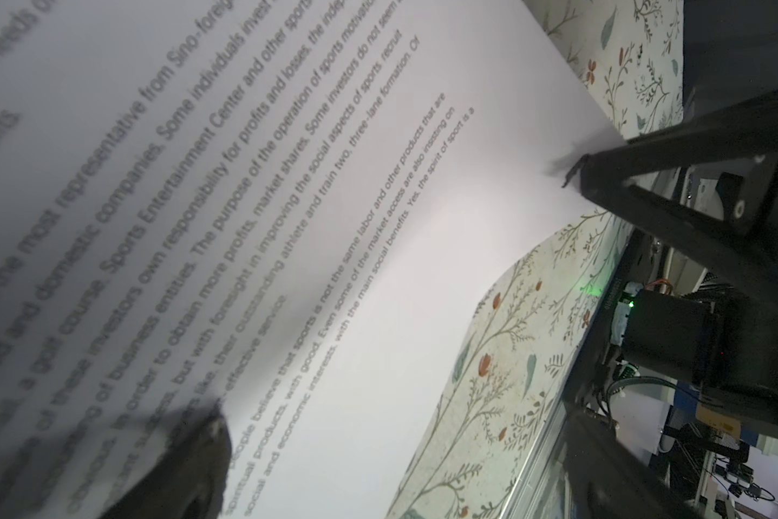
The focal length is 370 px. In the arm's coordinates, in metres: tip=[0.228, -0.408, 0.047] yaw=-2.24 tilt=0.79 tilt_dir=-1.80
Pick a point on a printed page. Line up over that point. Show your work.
Printed page: at (231, 126)
Spot straight below the gripper: (327, 386)
Offset right in the image: about -0.025 m
Offset up in the image: about 0.073 m
Image right, in the arm's axes = (cos(yaw), sin(yaw)) = (cos(-2.24), sin(-2.24)) = (-0.620, -0.784)
Image up, in the arm's axes = (-sin(yaw), cos(yaw)) = (0.784, -0.620)
Move = offset right * image right + offset up * image up = -0.025 * (-0.620, -0.784) + 0.073 * (0.784, -0.620) = (0.073, -0.026) m
New position = tip + move = (0.228, -0.408) + (0.073, -0.026) = (0.301, -0.434) m
Length of the move = sqrt(0.073^2 + (-0.026)^2) = 0.077 m
Lined up already (within 0.02 m)? 0.077 >= 0.02, so no
